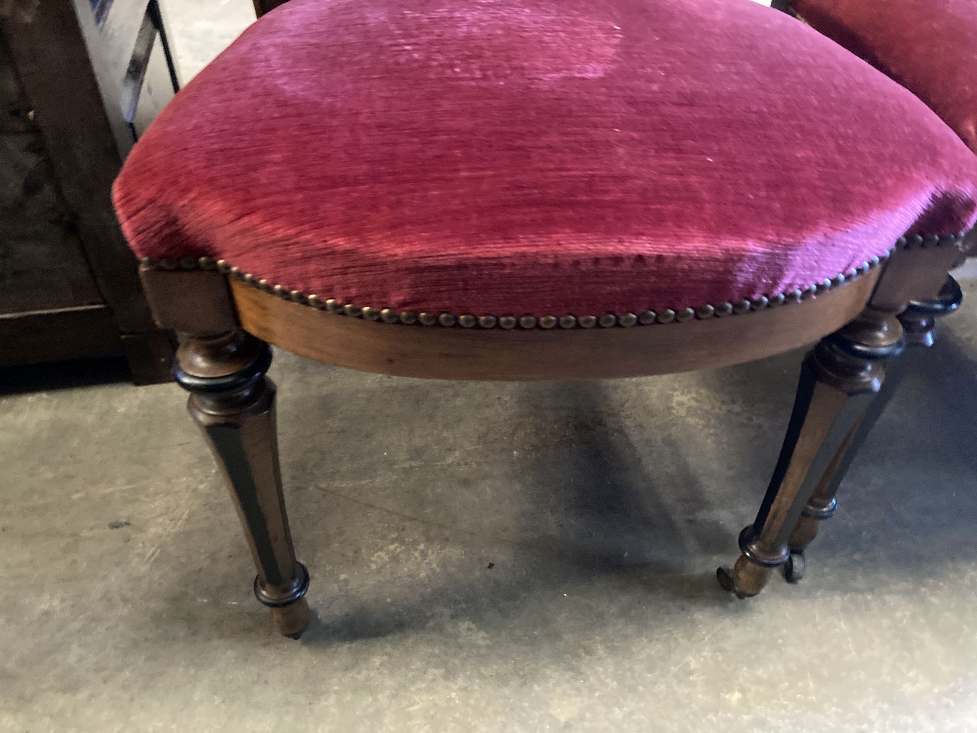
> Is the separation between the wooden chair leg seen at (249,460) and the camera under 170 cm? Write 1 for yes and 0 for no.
1
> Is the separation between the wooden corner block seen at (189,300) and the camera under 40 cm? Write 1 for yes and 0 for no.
0
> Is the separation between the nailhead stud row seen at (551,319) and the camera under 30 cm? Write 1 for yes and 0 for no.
0
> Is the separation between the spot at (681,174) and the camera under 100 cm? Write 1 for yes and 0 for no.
1
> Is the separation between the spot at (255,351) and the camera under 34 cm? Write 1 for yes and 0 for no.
0
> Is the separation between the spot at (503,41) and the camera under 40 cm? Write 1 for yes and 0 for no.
0
